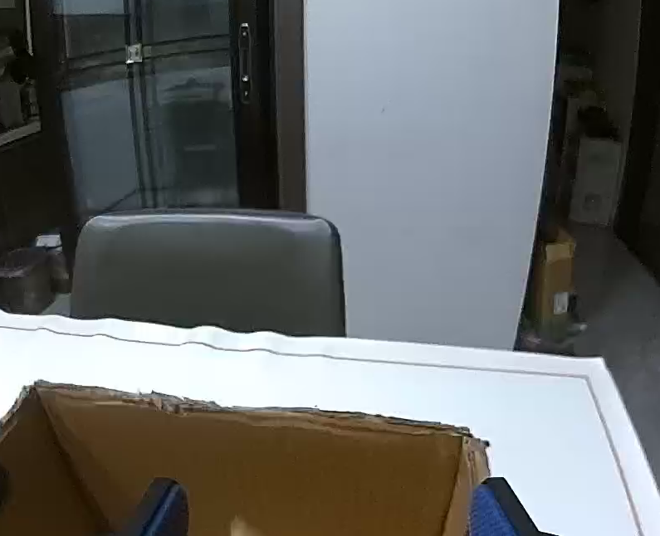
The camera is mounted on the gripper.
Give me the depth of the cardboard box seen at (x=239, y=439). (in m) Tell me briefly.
I'd estimate 0.23 m.
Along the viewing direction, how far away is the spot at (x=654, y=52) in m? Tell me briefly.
Estimated at 2.44 m.
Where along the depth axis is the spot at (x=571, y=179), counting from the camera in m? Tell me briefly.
The camera is 3.14 m from the spot at (x=571, y=179).
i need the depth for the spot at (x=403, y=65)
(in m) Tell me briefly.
It's roughly 1.14 m from the lens.
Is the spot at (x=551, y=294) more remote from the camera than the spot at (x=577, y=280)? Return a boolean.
false
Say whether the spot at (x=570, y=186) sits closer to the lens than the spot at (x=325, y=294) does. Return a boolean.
false
